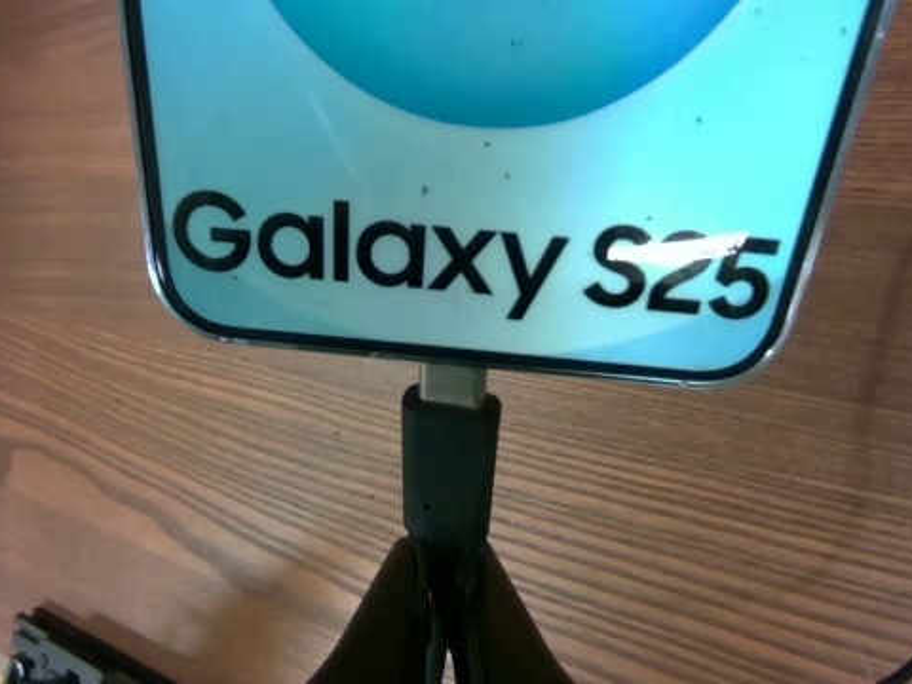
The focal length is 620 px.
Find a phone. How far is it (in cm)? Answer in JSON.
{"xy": [489, 190], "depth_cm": 6.1}
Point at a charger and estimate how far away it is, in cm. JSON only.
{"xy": [451, 466], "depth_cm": 8.3}
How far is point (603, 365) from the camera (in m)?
0.067
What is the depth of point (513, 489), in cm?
32.1
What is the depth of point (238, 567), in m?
0.404
